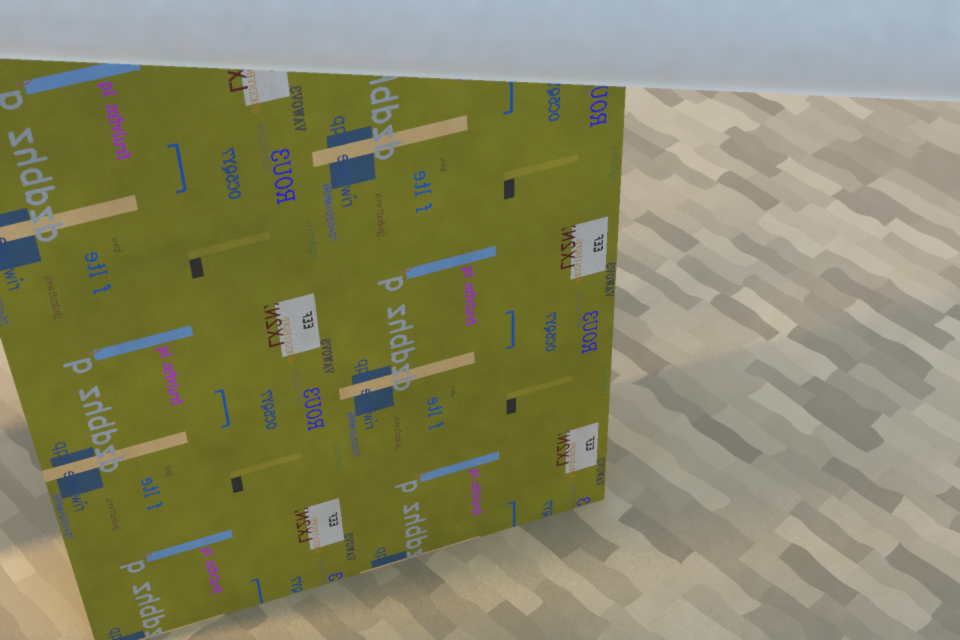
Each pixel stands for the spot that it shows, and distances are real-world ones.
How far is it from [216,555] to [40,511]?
103mm

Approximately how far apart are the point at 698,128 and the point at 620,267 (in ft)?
0.370

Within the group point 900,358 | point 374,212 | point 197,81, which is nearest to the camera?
point 197,81

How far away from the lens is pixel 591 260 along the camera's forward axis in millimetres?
570

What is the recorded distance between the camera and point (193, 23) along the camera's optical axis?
0.310 m

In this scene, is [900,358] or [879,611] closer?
[879,611]

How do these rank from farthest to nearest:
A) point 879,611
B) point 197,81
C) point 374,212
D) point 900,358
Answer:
point 900,358, point 879,611, point 374,212, point 197,81

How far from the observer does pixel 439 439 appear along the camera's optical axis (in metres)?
0.604

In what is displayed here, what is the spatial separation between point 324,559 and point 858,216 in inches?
12.57

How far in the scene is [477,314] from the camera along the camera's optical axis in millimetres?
568

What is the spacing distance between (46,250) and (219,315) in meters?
0.063

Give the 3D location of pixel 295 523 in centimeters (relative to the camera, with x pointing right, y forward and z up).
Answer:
(-6.8, 60.7, -7.5)

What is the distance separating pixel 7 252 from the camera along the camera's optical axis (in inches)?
18.93

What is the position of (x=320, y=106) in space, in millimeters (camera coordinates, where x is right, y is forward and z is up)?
(-47, 486, 63)

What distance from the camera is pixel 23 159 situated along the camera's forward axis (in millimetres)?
462

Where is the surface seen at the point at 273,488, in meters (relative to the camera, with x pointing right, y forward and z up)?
(-0.074, 0.590, -0.060)

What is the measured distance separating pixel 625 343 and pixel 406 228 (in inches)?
8.70

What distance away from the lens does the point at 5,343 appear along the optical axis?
503 millimetres

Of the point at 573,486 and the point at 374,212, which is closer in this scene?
the point at 374,212

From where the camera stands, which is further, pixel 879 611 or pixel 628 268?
pixel 628 268

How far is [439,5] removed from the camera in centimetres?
30.9

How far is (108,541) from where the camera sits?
0.578 m

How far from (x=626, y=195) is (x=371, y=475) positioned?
0.254m
